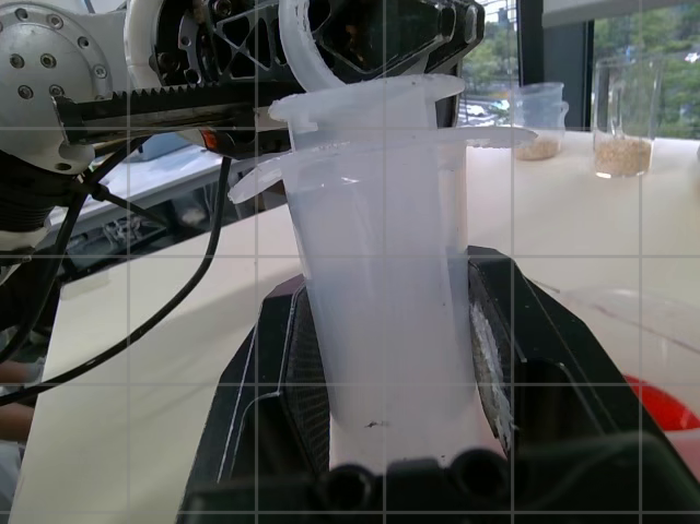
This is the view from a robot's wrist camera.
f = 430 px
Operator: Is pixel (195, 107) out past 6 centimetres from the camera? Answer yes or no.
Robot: yes
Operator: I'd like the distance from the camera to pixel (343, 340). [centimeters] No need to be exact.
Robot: approximately 8 centimetres
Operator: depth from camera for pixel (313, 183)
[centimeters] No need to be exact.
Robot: approximately 7 centimetres
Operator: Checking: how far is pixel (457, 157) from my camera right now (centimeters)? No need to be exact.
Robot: approximately 8 centimetres
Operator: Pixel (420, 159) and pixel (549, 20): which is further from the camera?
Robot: pixel (549, 20)
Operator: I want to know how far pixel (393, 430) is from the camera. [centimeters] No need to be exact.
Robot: approximately 9 centimetres
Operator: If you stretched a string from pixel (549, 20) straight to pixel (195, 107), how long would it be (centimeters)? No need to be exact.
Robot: approximately 89 centimetres
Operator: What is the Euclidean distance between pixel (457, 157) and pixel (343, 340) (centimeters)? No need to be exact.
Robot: approximately 4 centimetres
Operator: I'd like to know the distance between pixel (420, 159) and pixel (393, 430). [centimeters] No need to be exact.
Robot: approximately 5 centimetres
